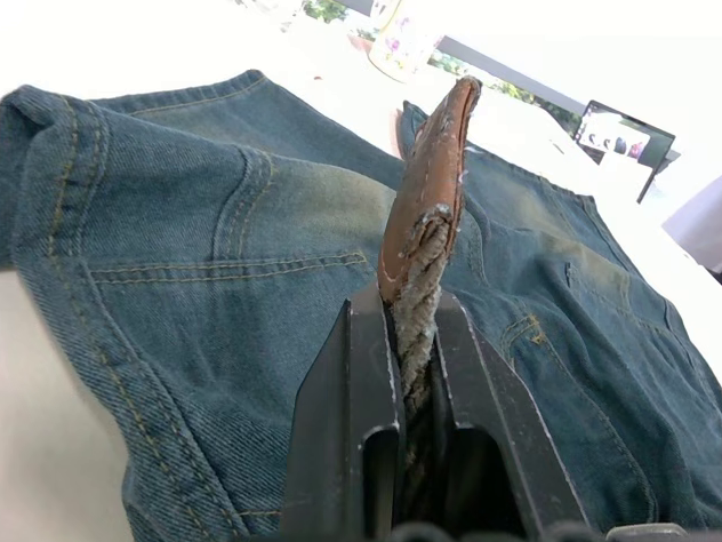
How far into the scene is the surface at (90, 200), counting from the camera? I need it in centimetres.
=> I'd say 16.1 centimetres.
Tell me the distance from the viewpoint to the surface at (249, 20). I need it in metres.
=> Close to 0.418 metres.
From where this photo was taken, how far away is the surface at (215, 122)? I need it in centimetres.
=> It's 27.2 centimetres away.
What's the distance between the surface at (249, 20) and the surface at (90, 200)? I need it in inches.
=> Looks like 13.0 inches.
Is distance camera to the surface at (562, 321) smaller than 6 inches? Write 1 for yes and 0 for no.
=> 0
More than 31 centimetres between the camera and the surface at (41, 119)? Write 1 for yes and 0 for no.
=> 0
